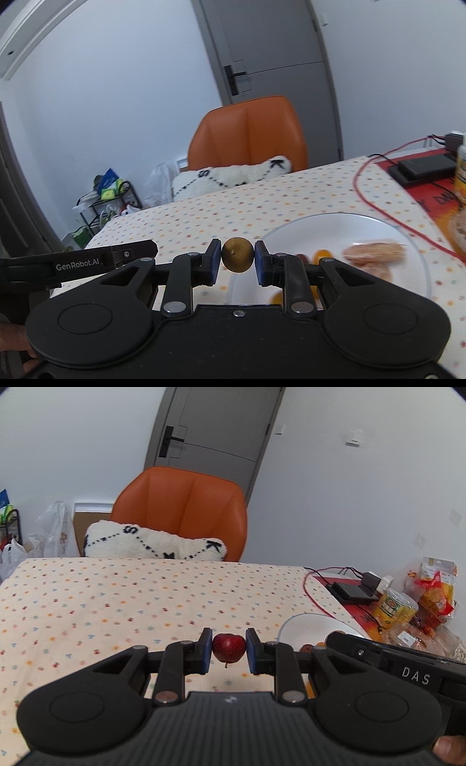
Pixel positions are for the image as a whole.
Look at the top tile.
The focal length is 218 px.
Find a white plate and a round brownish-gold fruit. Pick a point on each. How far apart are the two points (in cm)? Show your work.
White plate: at (344, 233), depth ~ 25.0 cm
Round brownish-gold fruit: at (237, 258), depth ~ 12.5 cm
Gap across the image ~ 13.5 cm
Depth gap = 25.0 - 12.5 = 12.5 cm
Total distance = sqrt(gap across the image**2 + depth gap**2) = sqrt(13.5**2 + 12.5**2) = 18.4 cm
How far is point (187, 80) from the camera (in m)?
1.443
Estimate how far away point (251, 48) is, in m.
1.331
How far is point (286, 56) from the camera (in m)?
1.356
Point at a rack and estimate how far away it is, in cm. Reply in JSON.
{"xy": [108, 201], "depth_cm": 163.6}
